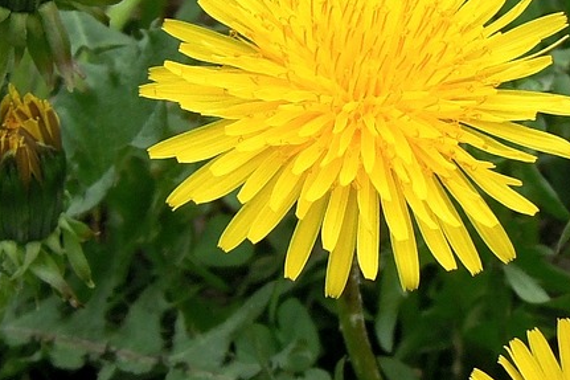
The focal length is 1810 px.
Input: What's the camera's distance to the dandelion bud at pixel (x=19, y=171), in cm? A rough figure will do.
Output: About 20 centimeters from the camera.
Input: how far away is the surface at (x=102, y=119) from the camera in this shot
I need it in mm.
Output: Maybe 243 millimeters.
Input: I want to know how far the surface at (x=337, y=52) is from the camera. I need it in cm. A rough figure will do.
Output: I'd estimate 20 centimeters.
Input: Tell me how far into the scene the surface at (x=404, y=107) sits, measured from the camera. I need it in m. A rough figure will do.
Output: About 0.20 meters from the camera.
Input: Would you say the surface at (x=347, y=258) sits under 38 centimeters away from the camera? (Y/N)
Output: Y.
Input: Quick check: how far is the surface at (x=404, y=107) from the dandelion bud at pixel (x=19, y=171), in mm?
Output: It's about 44 millimeters.
